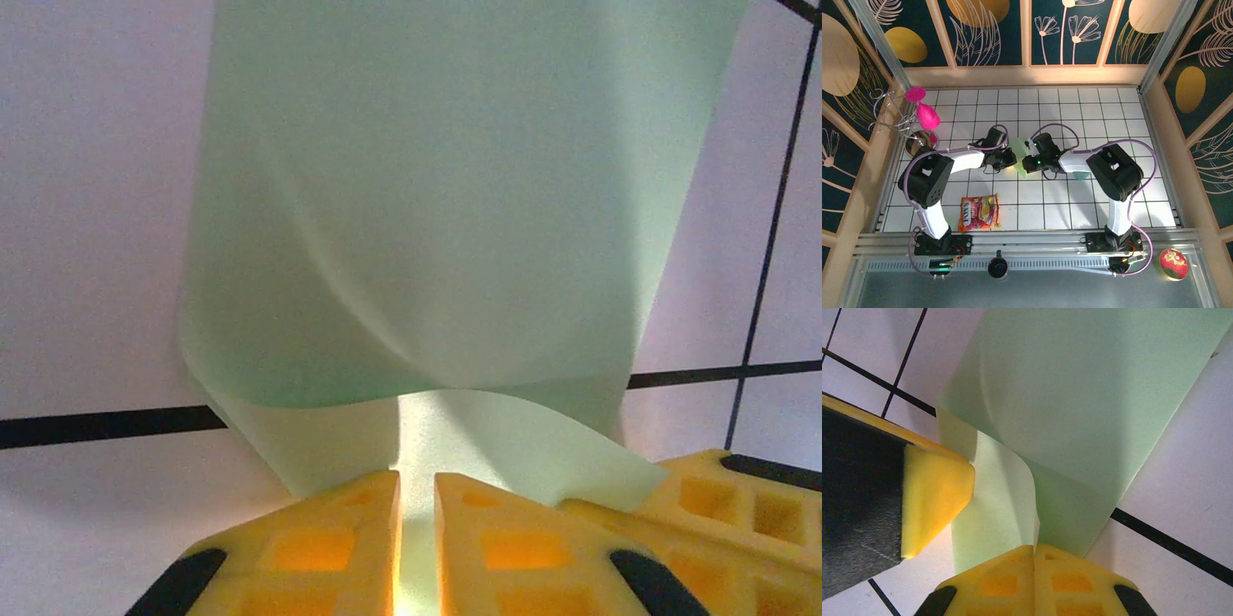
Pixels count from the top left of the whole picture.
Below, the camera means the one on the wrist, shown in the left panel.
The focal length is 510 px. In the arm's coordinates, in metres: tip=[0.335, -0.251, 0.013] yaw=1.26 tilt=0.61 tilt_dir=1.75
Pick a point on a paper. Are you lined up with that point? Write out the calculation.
Paper: pixel (449, 206)
Where the gripper would land if it went straight down: (407, 487)
Error right in the picture: about 0.009 m
Error up in the picture: about 0.052 m
Picture right, in the arm's axes = (cos(yaw), sin(yaw)) = (cos(1.26), sin(1.26)) = (0.306, 0.952)
Picture up, in the arm's axes = (-sin(yaw), cos(yaw)) = (-0.952, 0.306)
Move = error right * picture right + error up * picture up = 0.009 * (0.306, 0.952) + 0.052 * (-0.952, 0.306) = (-0.047, 0.024) m
Target = tip + move = (0.335, -0.251) + (-0.047, 0.024) = (0.288, -0.227) m
Distance to move = sqrt((-0.047)^2 + 0.024^2) = 0.053 m
Lined up (within 0.02 m)? 0.053 >= 0.02, so no
